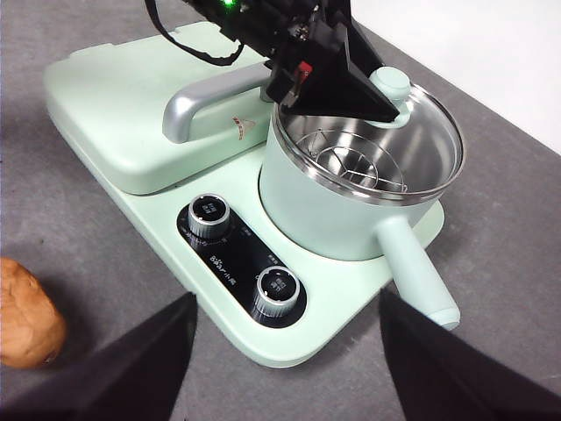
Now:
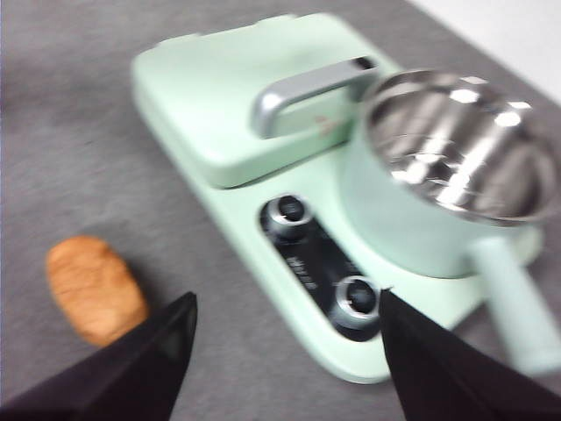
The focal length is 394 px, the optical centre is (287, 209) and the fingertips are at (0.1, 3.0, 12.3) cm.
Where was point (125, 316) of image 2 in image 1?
[41, 333]
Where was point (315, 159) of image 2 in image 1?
[236, 159]
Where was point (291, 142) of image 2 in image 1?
[209, 145]
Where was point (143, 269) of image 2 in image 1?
[63, 286]
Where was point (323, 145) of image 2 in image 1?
[242, 145]
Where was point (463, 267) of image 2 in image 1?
[375, 248]
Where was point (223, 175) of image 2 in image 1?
[140, 182]
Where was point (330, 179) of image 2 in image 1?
[251, 178]
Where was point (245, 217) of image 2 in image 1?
[166, 222]
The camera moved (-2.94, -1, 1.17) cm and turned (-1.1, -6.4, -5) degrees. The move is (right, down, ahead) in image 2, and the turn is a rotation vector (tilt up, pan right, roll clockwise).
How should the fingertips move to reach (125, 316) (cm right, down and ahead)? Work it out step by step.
In image 1: (41, 333)
Lens distortion: small
Corrected for the turn = (41, 333) rotated by (1.1, 6.4, 5) degrees = (91, 299)
Shift in x = 91 - 125 = -34 px
Pixels from centre = 91 - 287 = -196 px
Depth = (focal length · move right - pixels from centre · move ahead) / shift = (394 · (-2.94) - (-196) · 1.17) / (-34) = (-1158.36 - (-229.32)) / (-34) = -929.04 / (-34) = 27.3 cm
Right of the camera = (x - centre x) · depth / focal length = (125 - 287) · 27.3 / 394 = -11.2 cm
Down from the camera = (y - centre y) · depth / focal length = (316 - 209) · 27.3 / 394 = 7.4 cm
From the fingertips = (right, down, depth) - fingertips = (-11.2, 7.4, 27.3) - (0.1, 3.0, 12.3) = (-11.3, 4.4, 15.0) cm
Between the fingers? no
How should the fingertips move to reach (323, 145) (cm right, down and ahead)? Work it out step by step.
In image 1: (242, 145)
Lens distortion: small
Corrected for the turn = (242, 145) rotated by (1.1, 6.4, 5) degrees = (292, 136)
Shift in x = 292 - 323 = -31 px
Pixels from centre = 292 - 287 = 5 px
Depth = (focal length · move right - pixels from centre · move ahead) / shift = (394 · (-2.94) - 5 · 1.17) / (-31) = (-1158.36 - 5.85) / (-31) = -1164.21 / (-31) = 37.6 cm
Right of the camera = (x - centre x) · depth / focal length = (323 - 287) · 37.6 / 394 = 3.4 cm
Down from the camera = (y - centre y) · depth / focal length = (145 - 209) · 37.6 / 394 = -6.1 cm
From the fingertips = (right, down, depth) - fingertips = (3.4, -6.1, 37.6) - (0.1, 3.0, 12.3) = (3.3, -9.1, 25.3) cm
Between the fingers? no
